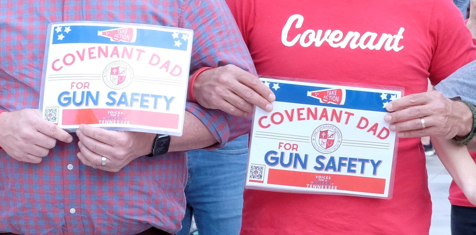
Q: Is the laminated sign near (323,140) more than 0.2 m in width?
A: Yep
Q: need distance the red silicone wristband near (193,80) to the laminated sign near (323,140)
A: The distance is about 0.27 m.
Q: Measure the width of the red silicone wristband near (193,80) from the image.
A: 0.01 m wide.
